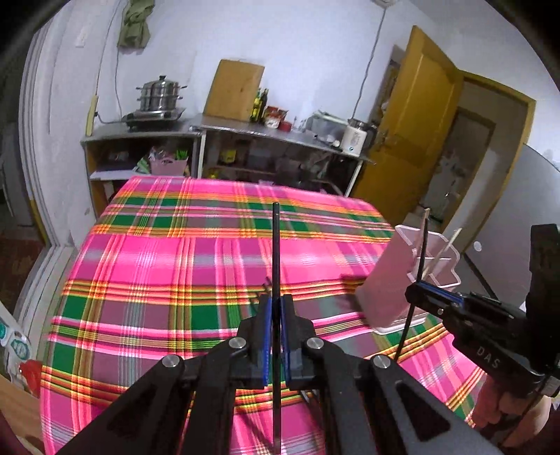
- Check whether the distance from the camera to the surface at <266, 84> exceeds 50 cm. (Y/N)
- Y
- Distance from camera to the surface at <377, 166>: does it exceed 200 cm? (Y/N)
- N
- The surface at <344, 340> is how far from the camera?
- 27.4 cm
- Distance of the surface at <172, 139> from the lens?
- 99.4 cm
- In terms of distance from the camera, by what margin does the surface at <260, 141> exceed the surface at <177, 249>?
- 107.8 cm
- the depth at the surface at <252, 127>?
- 116.4 cm
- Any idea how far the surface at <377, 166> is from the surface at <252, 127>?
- 96.2 cm
